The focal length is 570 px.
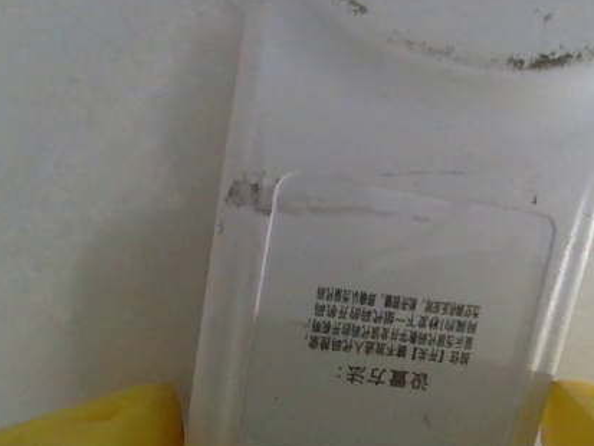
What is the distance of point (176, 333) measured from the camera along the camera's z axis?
98 mm

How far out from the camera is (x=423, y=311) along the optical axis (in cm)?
7.9

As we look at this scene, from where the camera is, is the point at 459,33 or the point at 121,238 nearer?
the point at 459,33

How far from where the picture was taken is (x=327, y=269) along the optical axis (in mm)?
77

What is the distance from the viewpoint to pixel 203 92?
88 mm

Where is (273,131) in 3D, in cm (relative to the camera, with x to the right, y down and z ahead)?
(-0.3, -1.2, 7.3)

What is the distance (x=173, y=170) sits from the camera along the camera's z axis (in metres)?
0.09

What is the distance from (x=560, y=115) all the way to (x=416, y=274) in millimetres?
29

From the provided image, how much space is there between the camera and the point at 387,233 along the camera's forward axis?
0.249 feet

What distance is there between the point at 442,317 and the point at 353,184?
0.02m

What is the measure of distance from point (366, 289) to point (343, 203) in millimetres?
13

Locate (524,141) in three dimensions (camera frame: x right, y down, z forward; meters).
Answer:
(0.030, -0.011, 0.073)

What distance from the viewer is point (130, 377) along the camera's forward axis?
0.326 ft

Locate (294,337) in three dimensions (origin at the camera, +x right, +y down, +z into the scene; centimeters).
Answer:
(0.0, 1.6, 7.8)

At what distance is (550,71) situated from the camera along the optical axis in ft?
0.23

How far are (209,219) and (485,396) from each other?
0.05 meters

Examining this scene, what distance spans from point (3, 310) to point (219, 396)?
4.1 centimetres

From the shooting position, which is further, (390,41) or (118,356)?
(118,356)

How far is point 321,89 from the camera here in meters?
0.07

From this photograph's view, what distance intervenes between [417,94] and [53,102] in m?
0.06
